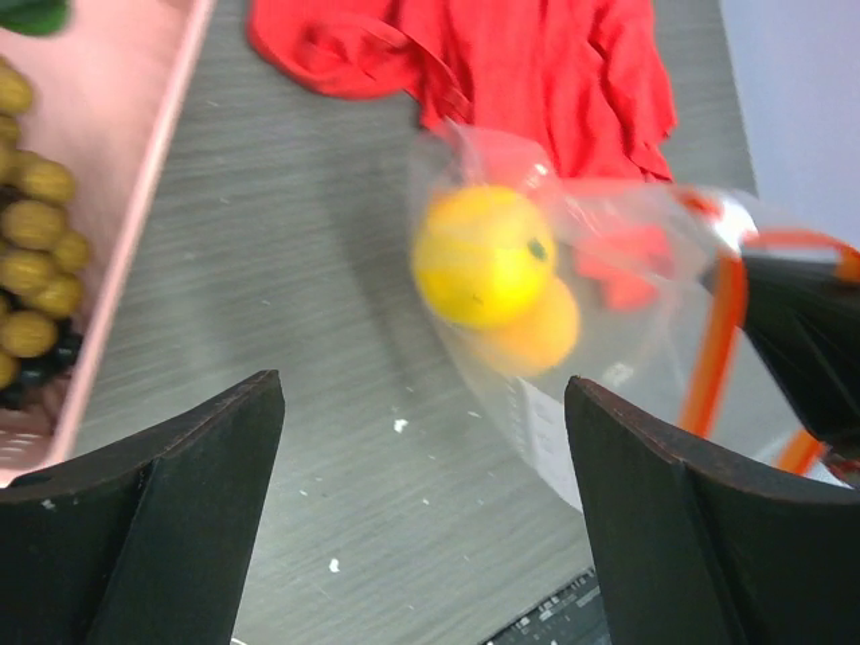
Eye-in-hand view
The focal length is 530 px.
1. To blur out the part of the pink basket at x=109, y=79 for privacy, which half of the image can stay sharp, left or right?
right
2. Scanning the photo from its right edge to its left, does the centre come before or after the pink basket at x=109, y=79?
before
